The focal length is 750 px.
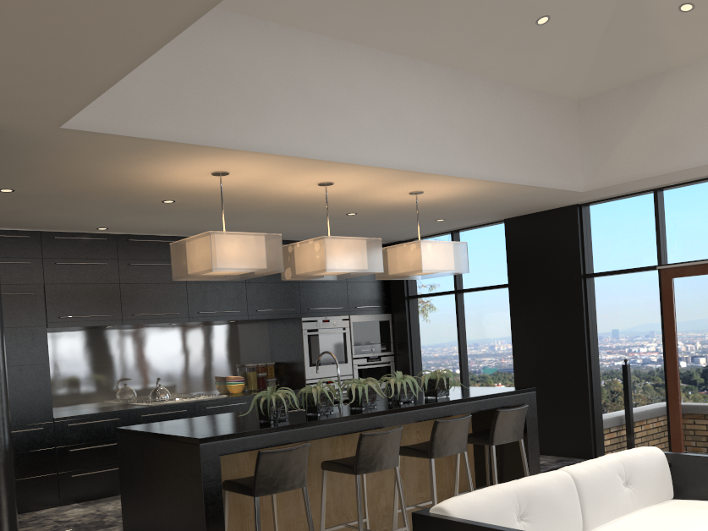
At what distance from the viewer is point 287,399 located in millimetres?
4785

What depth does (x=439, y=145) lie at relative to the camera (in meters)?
5.68

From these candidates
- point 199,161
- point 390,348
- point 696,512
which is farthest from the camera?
point 390,348

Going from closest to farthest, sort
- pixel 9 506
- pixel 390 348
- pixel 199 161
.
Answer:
1. pixel 9 506
2. pixel 199 161
3. pixel 390 348

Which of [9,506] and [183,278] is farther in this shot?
[183,278]

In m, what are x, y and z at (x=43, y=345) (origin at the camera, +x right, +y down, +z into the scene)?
(-2.80, 0.71, 6.59)

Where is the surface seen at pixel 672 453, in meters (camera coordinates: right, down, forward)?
(1.93, 1.14, 4.49)

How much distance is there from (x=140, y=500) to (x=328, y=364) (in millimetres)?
4169

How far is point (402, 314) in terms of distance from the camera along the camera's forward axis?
9.30 metres

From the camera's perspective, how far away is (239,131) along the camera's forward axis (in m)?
4.54

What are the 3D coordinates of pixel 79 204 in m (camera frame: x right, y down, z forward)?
(-2.10, -0.47, 5.73)

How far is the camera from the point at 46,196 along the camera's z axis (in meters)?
5.37

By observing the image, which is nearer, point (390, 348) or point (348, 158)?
point (348, 158)

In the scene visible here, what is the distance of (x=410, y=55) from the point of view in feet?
18.2

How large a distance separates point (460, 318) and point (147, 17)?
6480mm

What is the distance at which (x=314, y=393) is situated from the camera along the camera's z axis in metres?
4.92

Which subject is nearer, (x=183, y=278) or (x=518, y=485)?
(x=518, y=485)

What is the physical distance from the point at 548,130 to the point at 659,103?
0.88 m

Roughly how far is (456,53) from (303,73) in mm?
1363

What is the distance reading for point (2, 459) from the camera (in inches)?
137

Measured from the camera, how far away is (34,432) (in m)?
6.43

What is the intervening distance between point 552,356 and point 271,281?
10.2ft

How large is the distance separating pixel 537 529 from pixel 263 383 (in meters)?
5.48
